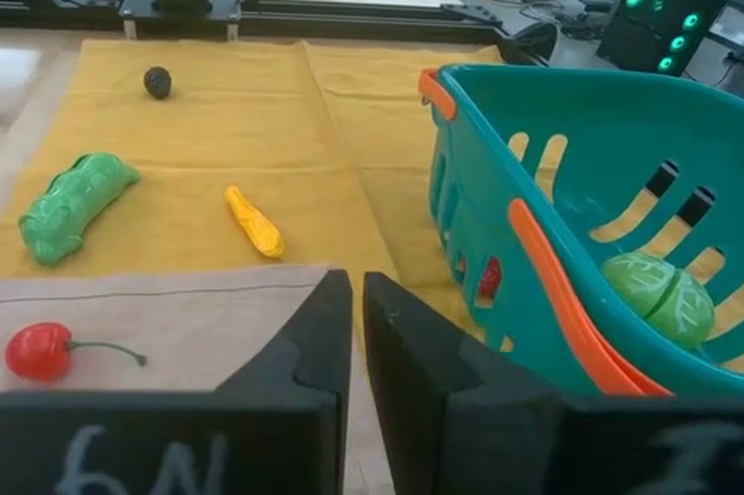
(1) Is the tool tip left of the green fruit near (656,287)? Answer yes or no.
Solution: Yes
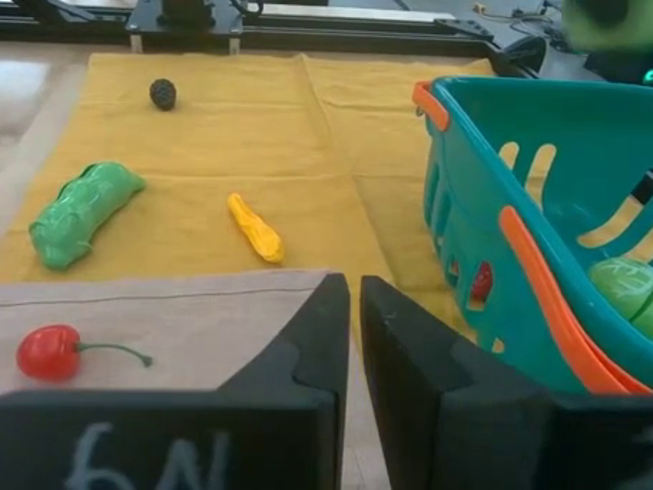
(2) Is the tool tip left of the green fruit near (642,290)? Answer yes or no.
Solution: Yes
